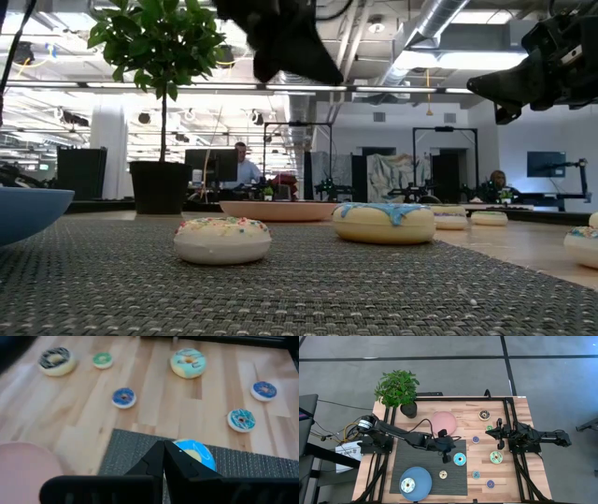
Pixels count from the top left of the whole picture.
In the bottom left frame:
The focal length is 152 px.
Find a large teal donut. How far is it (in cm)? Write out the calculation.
Pixel: (188, 369)
Edges: (170, 363), (205, 363)
Apparent size = 205 - 170 = 35 px
Real size ~ 8.0 cm
Distance from the camera = focal length * real size / apparent size = 152 * 8.0 / 35 = 34.7 cm
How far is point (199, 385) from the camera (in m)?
0.34
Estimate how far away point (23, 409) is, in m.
0.31
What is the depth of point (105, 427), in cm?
29.2
